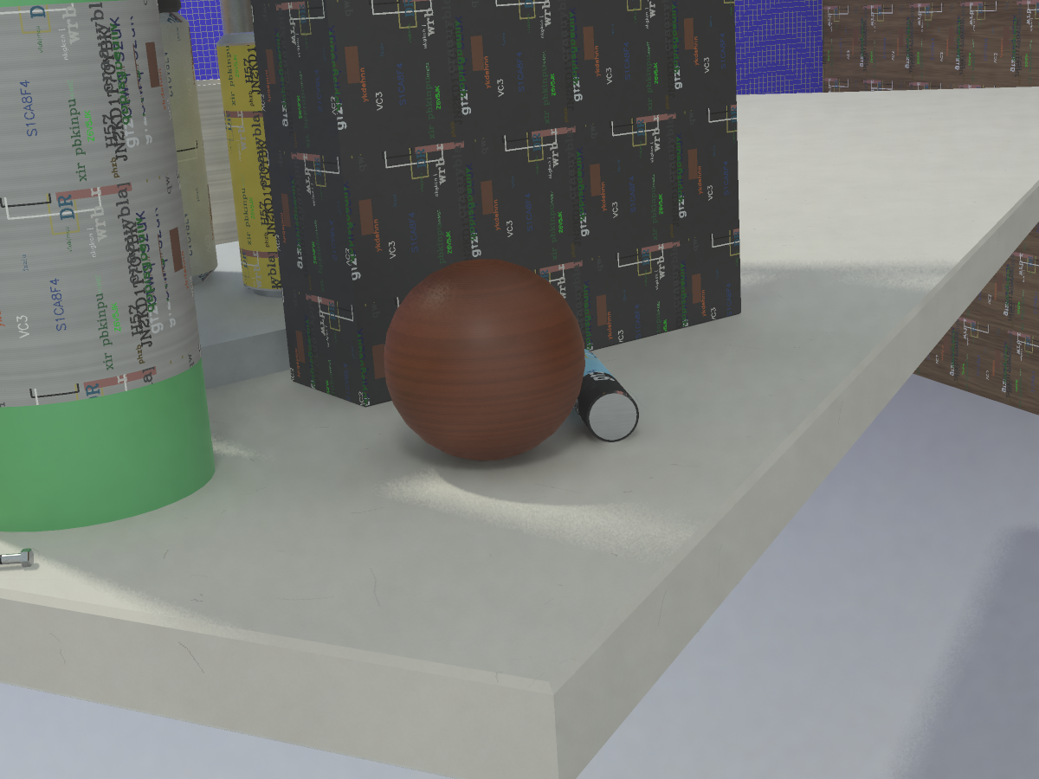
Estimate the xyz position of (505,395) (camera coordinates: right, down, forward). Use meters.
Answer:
(-0.004, 0.002, 0.448)

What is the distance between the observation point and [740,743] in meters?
1.978

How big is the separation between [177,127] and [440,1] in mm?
211

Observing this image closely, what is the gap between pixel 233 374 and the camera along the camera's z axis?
604mm

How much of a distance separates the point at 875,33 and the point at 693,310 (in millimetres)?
3221

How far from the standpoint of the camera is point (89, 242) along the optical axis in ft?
1.399

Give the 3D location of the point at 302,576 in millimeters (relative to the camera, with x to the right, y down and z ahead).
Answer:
(-59, 51, 394)

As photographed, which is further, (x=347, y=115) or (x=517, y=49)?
(x=517, y=49)

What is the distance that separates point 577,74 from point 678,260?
0.100 m

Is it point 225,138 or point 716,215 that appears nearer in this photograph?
point 716,215

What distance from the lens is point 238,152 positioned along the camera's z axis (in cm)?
67.0

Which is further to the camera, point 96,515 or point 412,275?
point 412,275

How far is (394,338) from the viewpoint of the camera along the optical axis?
0.462m

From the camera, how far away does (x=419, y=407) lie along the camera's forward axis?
457 mm

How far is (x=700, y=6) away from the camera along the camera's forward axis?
2.038ft

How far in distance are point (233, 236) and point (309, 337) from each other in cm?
40.1

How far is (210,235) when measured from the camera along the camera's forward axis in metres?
0.733
